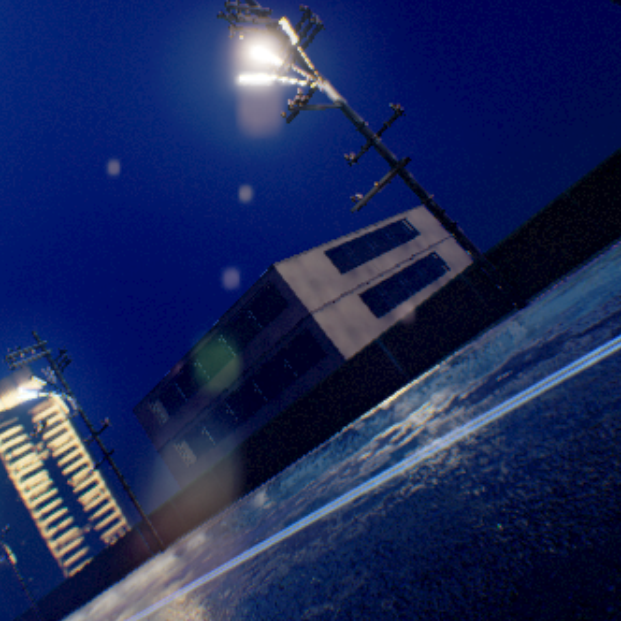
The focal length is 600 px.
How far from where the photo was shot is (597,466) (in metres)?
3.50

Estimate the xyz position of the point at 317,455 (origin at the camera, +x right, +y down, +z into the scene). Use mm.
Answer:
(57, 3358, 15147)

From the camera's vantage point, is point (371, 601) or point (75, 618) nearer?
point (371, 601)

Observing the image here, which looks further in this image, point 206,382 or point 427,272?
point 427,272

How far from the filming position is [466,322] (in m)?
14.4

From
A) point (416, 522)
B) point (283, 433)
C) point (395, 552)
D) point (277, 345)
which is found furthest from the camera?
point (277, 345)

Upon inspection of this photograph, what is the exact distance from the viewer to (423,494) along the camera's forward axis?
535 centimetres

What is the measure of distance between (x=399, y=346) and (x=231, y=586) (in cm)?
885

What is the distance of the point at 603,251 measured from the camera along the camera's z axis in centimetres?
1232

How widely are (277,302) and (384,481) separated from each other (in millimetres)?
24312

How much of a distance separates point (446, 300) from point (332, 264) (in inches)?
736

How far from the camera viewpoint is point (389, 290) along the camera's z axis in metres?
37.3

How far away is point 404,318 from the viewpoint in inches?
596

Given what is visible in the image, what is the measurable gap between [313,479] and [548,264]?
652cm

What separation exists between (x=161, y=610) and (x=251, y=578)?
337 centimetres

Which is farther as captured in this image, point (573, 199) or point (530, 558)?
point (573, 199)

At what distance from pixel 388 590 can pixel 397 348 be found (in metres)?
11.7

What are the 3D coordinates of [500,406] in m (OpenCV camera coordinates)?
(1.82, 0.88, 6.34)

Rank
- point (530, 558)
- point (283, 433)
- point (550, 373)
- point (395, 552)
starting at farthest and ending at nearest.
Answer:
point (283, 433), point (550, 373), point (395, 552), point (530, 558)

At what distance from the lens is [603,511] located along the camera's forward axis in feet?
9.91

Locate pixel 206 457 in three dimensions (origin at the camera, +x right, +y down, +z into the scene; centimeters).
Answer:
(-632, 839, 3633)

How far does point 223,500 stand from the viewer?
20.7 meters

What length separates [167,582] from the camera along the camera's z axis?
12551mm
